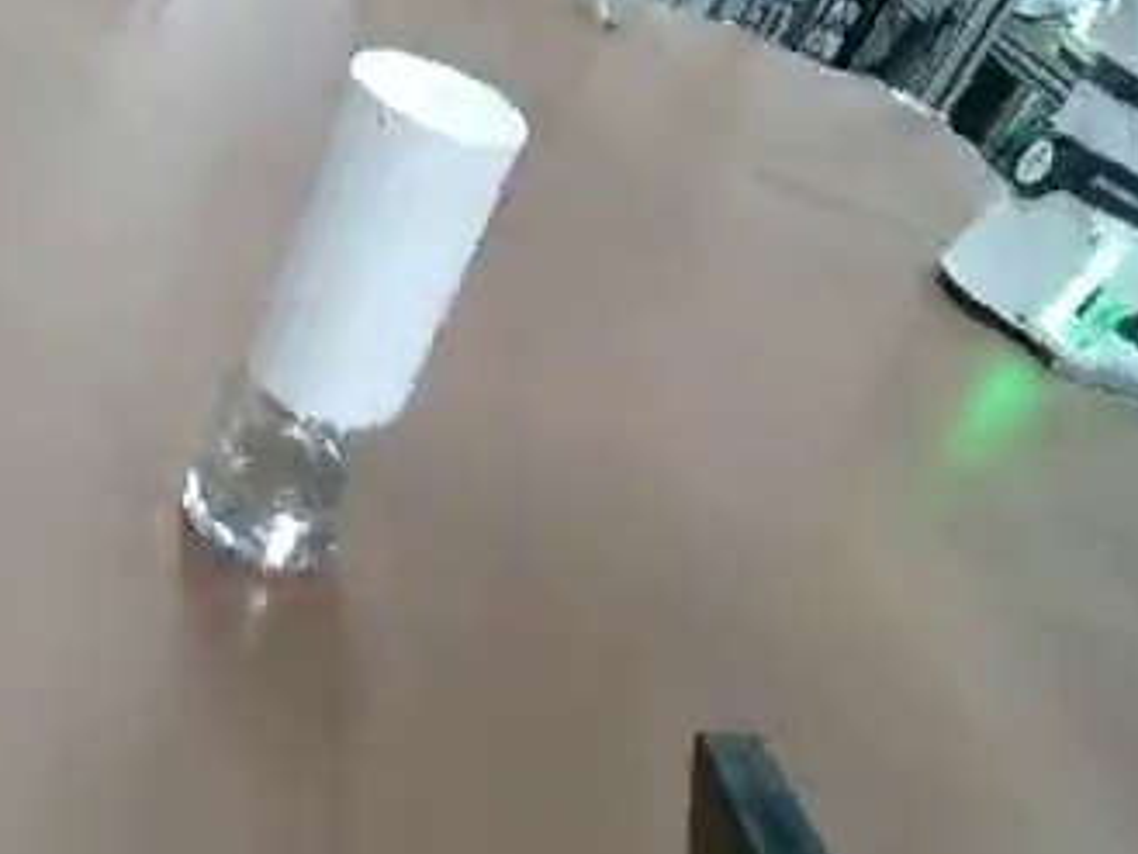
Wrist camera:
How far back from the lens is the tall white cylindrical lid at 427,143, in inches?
15.7
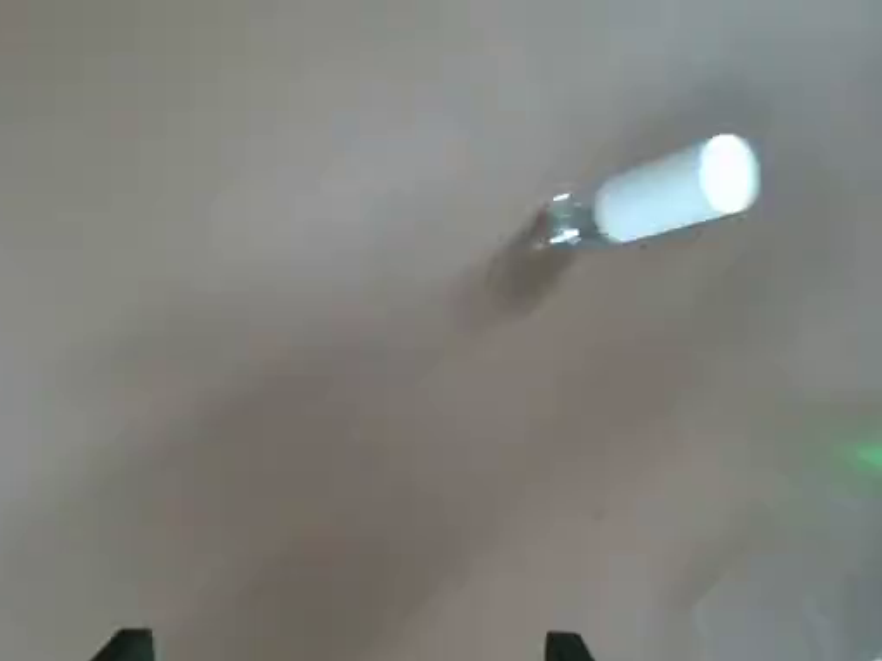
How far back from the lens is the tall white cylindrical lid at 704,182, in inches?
20.1
